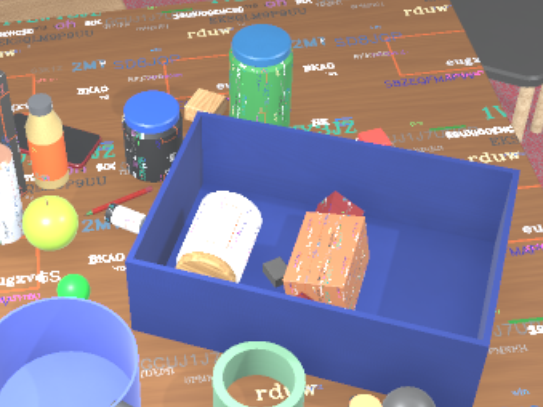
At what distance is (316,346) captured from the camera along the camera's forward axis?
1.182 meters

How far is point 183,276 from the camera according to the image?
1.160 m

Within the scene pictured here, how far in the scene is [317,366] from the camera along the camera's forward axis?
1.205 metres

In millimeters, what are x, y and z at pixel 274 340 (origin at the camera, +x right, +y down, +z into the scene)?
(3, 149, 1194)

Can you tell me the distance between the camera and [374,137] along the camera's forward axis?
4.762ft

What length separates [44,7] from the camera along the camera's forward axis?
243.5cm

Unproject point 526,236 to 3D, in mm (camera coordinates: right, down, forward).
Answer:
(303, 40, 1379)

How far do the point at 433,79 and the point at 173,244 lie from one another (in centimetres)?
48.0

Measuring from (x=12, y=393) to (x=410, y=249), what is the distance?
50.9 centimetres

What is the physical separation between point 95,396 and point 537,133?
1915 mm

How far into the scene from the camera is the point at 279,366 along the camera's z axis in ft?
3.915

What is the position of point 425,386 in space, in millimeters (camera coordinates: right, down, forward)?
(159, 192, 1179)

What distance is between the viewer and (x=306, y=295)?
123.2 centimetres

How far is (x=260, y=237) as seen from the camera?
1.359 meters

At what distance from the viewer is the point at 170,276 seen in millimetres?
1166
